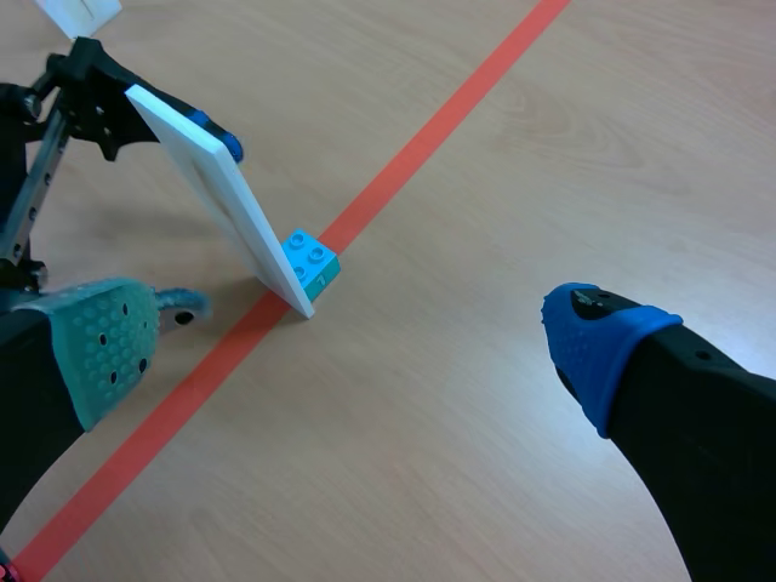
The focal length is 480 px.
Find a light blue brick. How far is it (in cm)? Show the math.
Location: (317, 266)
Endpoints: (286, 240), (329, 282)
Span in pixels = sqrt((329 - 286)^2 + (282 - 240)^2) = 60 px
Physical span: about 3.7 cm
Distance from the camera = focal length * physical span / span in pixels = 480 * 3.7 / 60 = 29.6 cm
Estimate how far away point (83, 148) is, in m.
0.373
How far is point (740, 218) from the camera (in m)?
0.292
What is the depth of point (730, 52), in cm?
34.8
